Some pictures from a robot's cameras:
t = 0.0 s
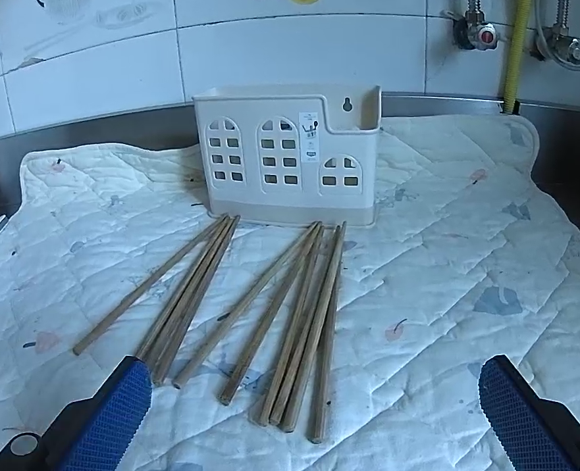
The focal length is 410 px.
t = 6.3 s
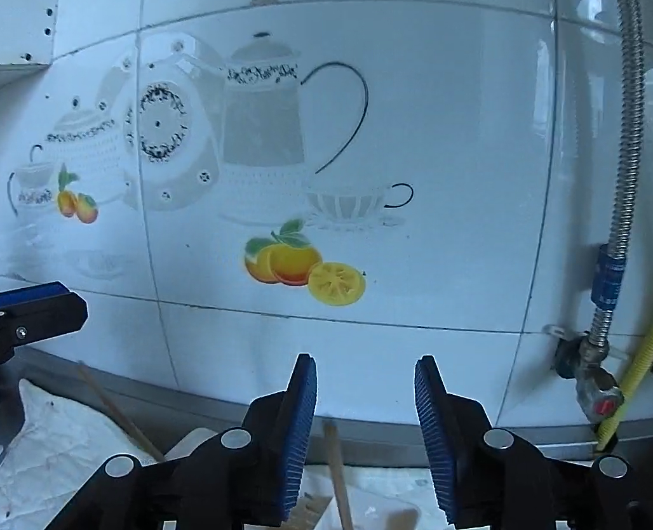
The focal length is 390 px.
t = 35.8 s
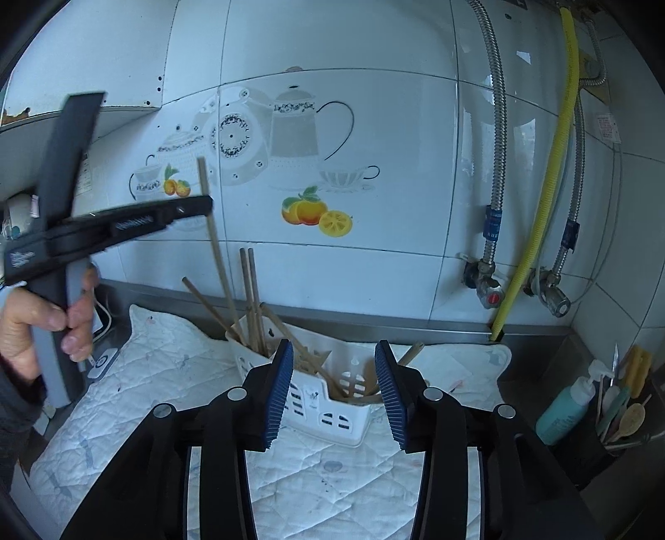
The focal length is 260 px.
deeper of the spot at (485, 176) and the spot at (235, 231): The spot at (235, 231)
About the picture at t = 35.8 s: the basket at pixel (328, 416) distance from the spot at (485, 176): 0.37 meters
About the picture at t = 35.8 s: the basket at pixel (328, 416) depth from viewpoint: 0.28 meters
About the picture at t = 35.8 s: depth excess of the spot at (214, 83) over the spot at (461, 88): 0.04 meters
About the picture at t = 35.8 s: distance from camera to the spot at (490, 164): 0.26 meters
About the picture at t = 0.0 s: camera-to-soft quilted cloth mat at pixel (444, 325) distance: 0.29 meters
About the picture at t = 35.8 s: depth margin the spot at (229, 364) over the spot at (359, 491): 0.19 meters
